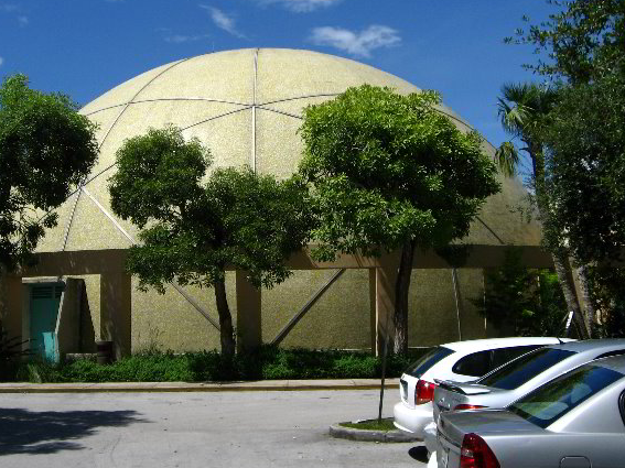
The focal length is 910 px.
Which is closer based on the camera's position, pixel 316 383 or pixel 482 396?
pixel 482 396

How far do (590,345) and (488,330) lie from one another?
66.1 ft

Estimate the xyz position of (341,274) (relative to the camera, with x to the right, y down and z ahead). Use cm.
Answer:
(86, 122, 2735)

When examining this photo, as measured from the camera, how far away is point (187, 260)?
861 inches

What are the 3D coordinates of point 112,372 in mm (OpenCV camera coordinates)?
(-5146, 3579, 23414)

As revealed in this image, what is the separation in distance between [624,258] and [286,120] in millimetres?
12575

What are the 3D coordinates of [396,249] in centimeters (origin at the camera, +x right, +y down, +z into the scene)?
(225, 41, 2451)

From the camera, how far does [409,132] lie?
71.4 ft

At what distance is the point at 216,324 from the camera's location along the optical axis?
2674cm

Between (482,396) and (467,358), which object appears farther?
(467,358)

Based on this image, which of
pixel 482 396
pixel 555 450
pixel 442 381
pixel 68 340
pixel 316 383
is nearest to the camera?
pixel 555 450

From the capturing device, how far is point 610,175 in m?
15.9

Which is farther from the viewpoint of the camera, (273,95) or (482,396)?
(273,95)

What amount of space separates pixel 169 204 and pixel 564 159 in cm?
948

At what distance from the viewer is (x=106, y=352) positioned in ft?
81.5

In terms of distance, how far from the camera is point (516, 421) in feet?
20.1

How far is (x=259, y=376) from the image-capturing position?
23.1 meters

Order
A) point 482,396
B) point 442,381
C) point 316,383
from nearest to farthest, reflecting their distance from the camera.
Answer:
point 482,396 < point 442,381 < point 316,383

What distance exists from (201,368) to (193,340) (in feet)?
11.4

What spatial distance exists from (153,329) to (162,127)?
23.4 ft

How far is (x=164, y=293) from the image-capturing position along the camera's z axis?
2509 cm

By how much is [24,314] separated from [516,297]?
48.9 feet

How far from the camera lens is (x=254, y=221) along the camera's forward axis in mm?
22381
